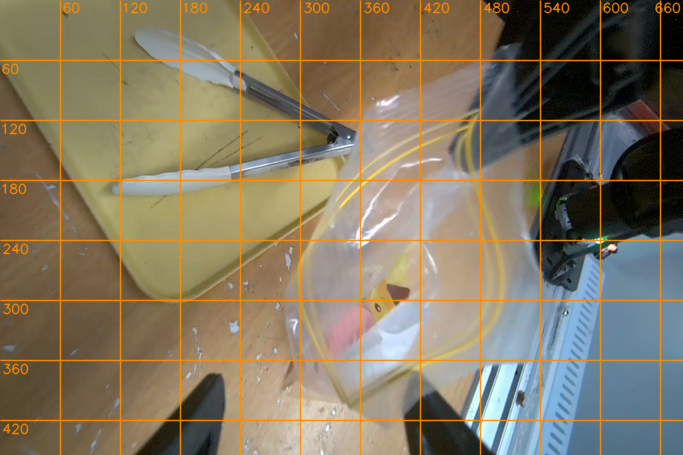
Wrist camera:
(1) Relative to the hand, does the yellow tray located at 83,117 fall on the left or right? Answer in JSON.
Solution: {"answer": "left"}
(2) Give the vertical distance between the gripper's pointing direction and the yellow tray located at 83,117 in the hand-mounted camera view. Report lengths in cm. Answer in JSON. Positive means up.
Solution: {"up_cm": 7}
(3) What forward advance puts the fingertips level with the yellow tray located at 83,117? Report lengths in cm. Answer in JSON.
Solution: {"answer_cm": 19}
